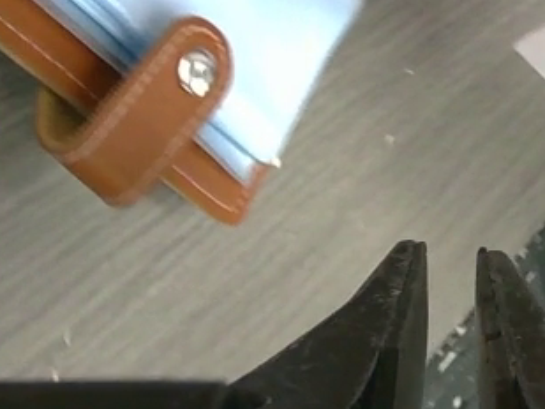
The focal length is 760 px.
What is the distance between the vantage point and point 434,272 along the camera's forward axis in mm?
296

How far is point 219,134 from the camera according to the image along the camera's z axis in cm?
18.6

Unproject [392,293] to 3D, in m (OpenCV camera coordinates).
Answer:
(0.018, 0.013, 0.114)

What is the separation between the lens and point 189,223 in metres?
0.208

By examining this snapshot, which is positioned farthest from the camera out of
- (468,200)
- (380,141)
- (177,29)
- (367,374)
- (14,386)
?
(468,200)

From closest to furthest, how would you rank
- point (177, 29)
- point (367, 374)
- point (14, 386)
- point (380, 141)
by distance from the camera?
point (14, 386) < point (367, 374) < point (177, 29) < point (380, 141)

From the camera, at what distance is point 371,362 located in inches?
3.44

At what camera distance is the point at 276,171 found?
0.224 m

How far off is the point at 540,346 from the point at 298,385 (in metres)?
0.029

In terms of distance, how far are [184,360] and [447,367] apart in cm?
14.5

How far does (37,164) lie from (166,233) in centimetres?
3.9

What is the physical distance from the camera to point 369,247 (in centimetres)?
26.4

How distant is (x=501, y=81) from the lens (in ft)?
0.963

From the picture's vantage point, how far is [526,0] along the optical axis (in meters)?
0.290

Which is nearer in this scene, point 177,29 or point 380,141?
point 177,29

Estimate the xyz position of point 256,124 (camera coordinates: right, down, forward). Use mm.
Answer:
(-3, -20, 191)

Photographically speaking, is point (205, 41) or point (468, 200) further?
point (468, 200)

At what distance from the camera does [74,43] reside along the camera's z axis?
152 mm

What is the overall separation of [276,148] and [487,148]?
0.436ft

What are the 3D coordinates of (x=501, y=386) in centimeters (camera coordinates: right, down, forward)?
(2.4, 1.9, 7.7)

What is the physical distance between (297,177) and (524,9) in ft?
0.432
